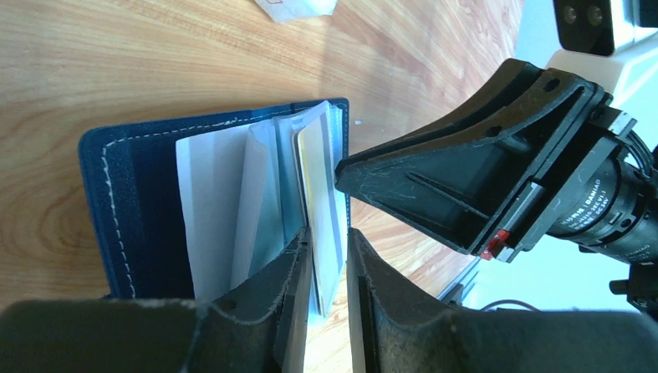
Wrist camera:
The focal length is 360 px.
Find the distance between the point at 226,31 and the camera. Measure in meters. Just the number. 0.137
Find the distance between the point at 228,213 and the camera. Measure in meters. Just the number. 0.140
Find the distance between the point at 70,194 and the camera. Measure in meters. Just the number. 0.102
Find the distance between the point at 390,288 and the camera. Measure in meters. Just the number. 0.084
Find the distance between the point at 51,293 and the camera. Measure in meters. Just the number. 0.102
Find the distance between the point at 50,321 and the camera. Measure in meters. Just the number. 0.032
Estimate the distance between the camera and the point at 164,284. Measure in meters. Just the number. 0.126
